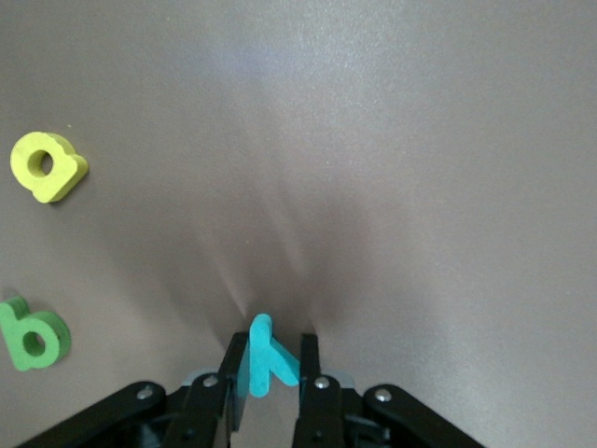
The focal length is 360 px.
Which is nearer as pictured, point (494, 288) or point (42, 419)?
point (494, 288)

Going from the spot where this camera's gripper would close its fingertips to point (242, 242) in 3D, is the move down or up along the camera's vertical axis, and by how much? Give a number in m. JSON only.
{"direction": "up", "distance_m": 0.053}

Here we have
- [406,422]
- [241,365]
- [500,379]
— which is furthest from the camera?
[500,379]

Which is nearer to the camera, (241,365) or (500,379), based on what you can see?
(241,365)

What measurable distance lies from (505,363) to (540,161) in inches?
3.40

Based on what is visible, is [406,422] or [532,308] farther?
[532,308]

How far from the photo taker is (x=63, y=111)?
5.85 inches

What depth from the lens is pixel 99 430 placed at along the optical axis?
0.312 ft

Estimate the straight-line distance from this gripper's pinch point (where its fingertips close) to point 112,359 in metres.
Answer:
0.076

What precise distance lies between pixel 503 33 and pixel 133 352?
203 mm

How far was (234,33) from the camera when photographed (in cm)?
14.0

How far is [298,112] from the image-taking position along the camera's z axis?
144 millimetres

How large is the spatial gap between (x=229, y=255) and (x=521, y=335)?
12.9 centimetres

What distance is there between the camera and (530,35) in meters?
0.135

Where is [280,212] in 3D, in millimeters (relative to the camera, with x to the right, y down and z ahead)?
(-9, -5, 150)

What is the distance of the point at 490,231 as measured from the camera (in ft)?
0.480

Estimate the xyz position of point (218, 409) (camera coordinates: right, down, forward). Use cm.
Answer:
(-2.4, 5.3, 10.4)

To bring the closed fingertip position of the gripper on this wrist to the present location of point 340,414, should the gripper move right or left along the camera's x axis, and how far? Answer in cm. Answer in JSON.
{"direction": "right", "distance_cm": 2.2}

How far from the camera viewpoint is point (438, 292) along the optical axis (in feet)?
0.497

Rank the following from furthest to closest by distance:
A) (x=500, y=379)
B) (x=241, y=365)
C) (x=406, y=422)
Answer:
(x=500, y=379) → (x=241, y=365) → (x=406, y=422)

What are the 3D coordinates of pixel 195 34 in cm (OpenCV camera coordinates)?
(-4.2, -7.5, 14.1)

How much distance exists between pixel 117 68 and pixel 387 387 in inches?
6.14

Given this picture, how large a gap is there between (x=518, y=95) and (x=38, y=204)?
20.3 cm

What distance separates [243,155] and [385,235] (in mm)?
67

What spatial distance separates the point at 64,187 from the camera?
14.8 centimetres

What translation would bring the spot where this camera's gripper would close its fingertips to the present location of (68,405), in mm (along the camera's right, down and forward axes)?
(-100, 26, 6)

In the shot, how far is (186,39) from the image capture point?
0.142 meters
